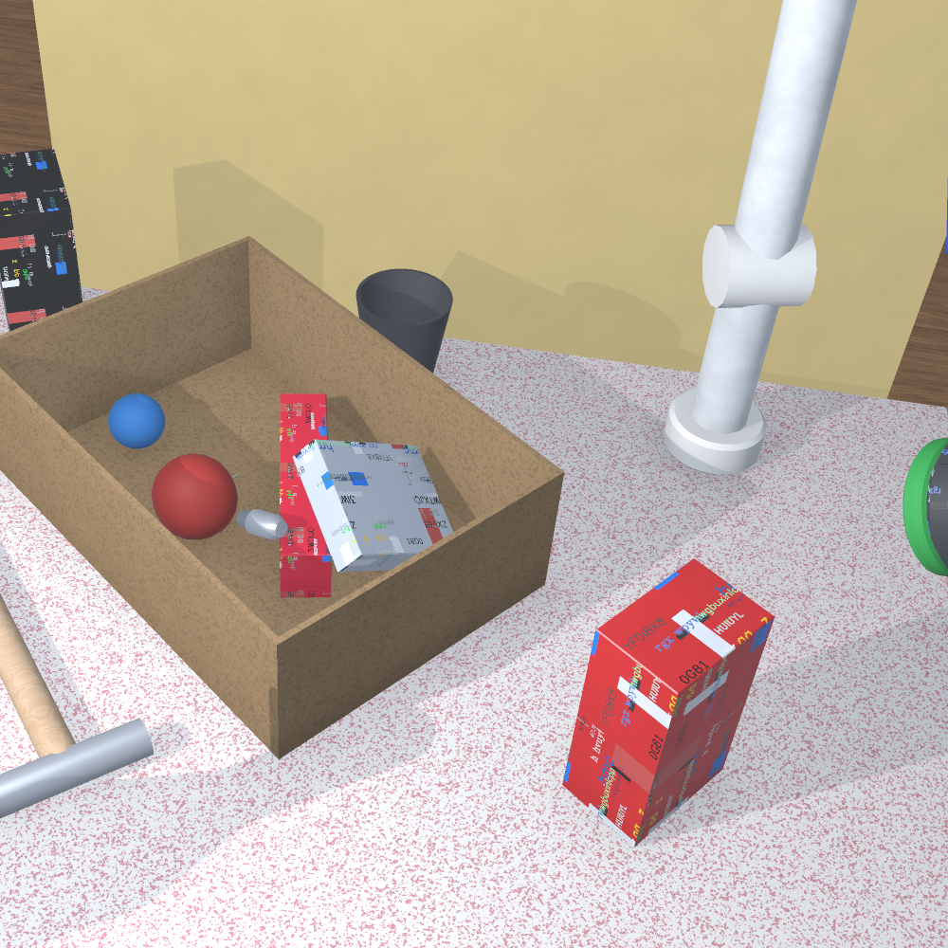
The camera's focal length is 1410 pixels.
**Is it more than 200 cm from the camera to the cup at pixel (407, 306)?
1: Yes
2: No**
2: No

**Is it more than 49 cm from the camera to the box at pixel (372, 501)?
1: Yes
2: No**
1: Yes

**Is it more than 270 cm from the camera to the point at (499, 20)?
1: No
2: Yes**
1: No

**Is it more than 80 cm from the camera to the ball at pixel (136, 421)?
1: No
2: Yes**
2: Yes

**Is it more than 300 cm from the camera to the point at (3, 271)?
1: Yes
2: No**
2: No

